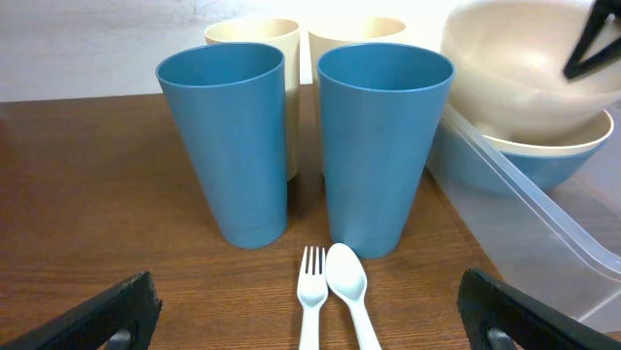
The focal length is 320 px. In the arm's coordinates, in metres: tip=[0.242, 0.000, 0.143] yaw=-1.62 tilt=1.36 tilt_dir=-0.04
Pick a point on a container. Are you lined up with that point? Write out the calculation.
Container: at (546, 233)
Where the gripper would land if it went straight down: below the picture
Gap right in the picture ≈ 0.154 m
Gap up in the picture ≈ 0.085 m
Picture right, in the arm's axes = (cos(yaw), sin(yaw)) = (cos(-1.62), sin(-1.62)) = (-0.049, -0.999)
Picture up, in the arm's axes = (-sin(yaw), cos(yaw)) = (0.999, -0.049)
Move = gap right × picture right + gap up × picture up = 0.154 × (-0.049, -0.999) + 0.085 × (0.999, -0.049) = (0.077, -0.158) m
Target = tip + move = (0.242, 0.000) + (0.077, -0.158) = (0.319, -0.158) m
Distance to move = √(0.077² + (-0.158)²) = 0.176 m
Lined up (within 0.02 m)? 0.176 ≥ 0.02, so no
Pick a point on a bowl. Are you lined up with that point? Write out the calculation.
Bowl: at (509, 39)
Where the gripper would land if it went straight down: below the picture
Gap right in the picture ≈ 0.197 m
Gap up in the picture ≈ 0.273 m
Picture right, in the arm's axes = (cos(yaw), sin(yaw)) = (cos(-1.62), sin(-1.62)) = (-0.049, -0.999)
Picture up, in the arm's axes = (-sin(yaw), cos(yaw)) = (0.999, -0.049)
Move = gap right × picture right + gap up × picture up = 0.197 × (-0.049, -0.999) + 0.273 × (0.999, -0.049) = (0.263, -0.210) m
Target = tip + move = (0.242, 0.000) + (0.263, -0.210) = (0.505, -0.210) m
Distance to move = √(0.263² + (-0.210)²) = 0.337 m
Lined up (within 0.02 m)? 0.337 ≥ 0.02, so no
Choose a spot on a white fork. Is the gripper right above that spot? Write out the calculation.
White fork: at (311, 280)
Where the gripper would land if it went straight down: below the picture
Gap right in the picture ≈ -0.003 m
Gap up in the picture ≈ 0.102 m
Picture right, in the arm's axes = (cos(yaw), sin(yaw)) = (cos(-1.62), sin(-1.62)) = (-0.049, -0.999)
Picture up, in the arm's axes = (-sin(yaw), cos(yaw)) = (0.999, -0.049)
Move = gap right × picture right + gap up × picture up = -0.003 × (-0.049, -0.999) + 0.102 × (0.999, -0.049) = (0.102, -0.002) m
Target = tip + move = (0.242, 0.000) + (0.102, -0.002) = (0.344, -0.002) m
Distance to move = √(0.102² + (-0.002)²) = 0.102 m
Lined up (within 0.02 m)? 0.102 ≥ 0.02, so no
